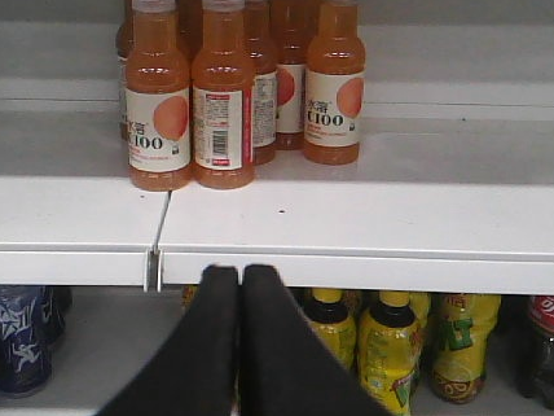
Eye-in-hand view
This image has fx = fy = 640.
How far off is point (227, 173) from whoever took this picture?
A. 53.1 inches B. 110.9 inches C. 25.4 inches
=> C
Using depth, how far is point (180, 34) from point (378, 226)?
A. 5.3 inches B. 10.4 inches
=> B
Along the viewing direction, how far away is point (180, 34)?
A. 16.2 inches B. 10.8 inches C. 24.3 inches
=> C
Could you tell me how far apart point (227, 173) and point (404, 91) really are?
A. 12.7 inches B. 22.4 inches C. 39.6 inches
=> A
Find the depth of point (378, 226).
A. 38.0 inches B. 9.2 inches C. 14.7 inches D. 23.6 inches
=> D
Which has the larger depth value, point (303, 52) or point (487, 117)?
A. point (303, 52) B. point (487, 117)
=> B
